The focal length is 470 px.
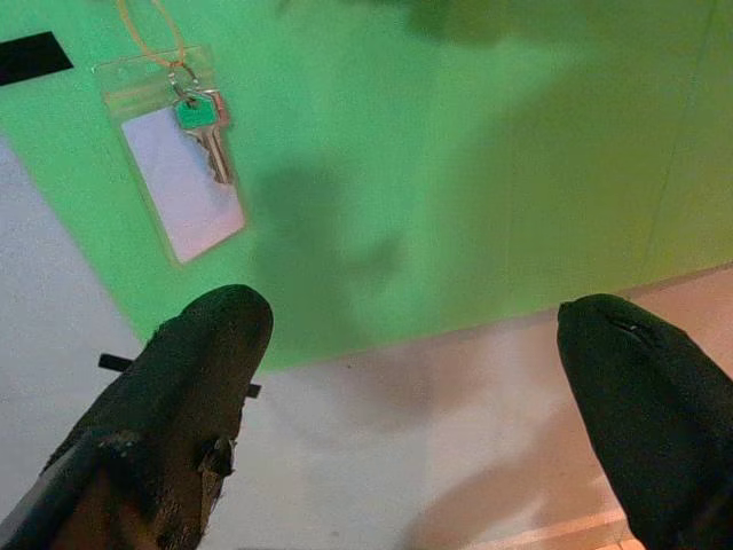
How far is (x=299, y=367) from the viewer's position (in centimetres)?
39.1

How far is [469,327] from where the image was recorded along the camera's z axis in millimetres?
400

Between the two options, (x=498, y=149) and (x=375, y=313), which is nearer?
(x=498, y=149)

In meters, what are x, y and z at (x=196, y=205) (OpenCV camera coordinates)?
(-0.094, -0.038, 0.250)

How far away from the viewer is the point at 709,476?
0.197 feet

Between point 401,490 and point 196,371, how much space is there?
563 millimetres

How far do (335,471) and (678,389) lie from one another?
0.49m

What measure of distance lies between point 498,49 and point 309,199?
141 mm

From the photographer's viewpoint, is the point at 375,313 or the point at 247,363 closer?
the point at 247,363

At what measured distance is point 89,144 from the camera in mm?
250

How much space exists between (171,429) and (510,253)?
323 mm

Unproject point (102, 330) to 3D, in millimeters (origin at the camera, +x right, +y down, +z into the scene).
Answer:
(-193, 39, 332)

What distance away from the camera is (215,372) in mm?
73

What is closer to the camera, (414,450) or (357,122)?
(357,122)

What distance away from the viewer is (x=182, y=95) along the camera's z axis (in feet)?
0.76

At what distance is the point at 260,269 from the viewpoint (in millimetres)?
321

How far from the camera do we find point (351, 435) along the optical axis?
47.3cm
